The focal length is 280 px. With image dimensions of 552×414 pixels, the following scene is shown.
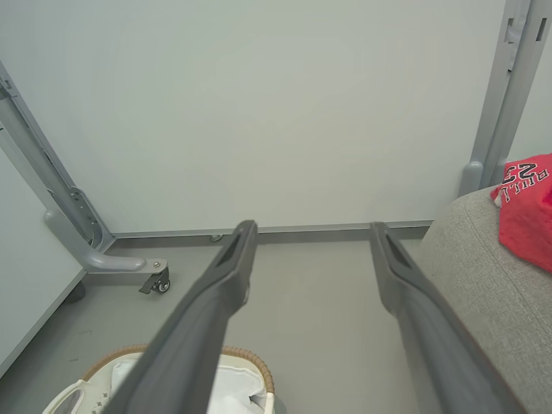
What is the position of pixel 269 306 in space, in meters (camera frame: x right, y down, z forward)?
(-0.014, 0.226, 0.646)

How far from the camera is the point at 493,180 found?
0.568 metres

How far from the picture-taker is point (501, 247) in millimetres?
257

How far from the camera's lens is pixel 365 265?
685 millimetres

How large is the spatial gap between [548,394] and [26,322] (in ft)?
2.703

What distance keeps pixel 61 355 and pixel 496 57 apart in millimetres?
1063

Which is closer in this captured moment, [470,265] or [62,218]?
[470,265]

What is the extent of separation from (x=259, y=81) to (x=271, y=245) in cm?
44.0

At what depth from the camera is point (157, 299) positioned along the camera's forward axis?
0.727 m

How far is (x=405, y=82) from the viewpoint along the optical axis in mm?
500

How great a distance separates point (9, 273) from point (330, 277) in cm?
66.0

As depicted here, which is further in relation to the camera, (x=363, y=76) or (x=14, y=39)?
(x=14, y=39)

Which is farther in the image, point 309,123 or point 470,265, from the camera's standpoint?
point 309,123

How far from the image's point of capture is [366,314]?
57.9 centimetres

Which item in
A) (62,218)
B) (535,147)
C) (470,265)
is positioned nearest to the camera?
(470,265)

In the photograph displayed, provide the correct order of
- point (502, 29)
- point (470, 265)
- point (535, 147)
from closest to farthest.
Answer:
point (470, 265)
point (502, 29)
point (535, 147)

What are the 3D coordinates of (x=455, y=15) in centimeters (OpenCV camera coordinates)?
(29.6, -31.9, 42.9)

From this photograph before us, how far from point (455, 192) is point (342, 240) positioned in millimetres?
306

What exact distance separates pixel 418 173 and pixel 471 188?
121mm

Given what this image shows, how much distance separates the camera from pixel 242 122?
597 millimetres

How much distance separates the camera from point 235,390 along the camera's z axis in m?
0.438

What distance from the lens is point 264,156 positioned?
0.634m

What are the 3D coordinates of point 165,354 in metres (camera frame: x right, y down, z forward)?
(-0.024, 0.032, 0.063)
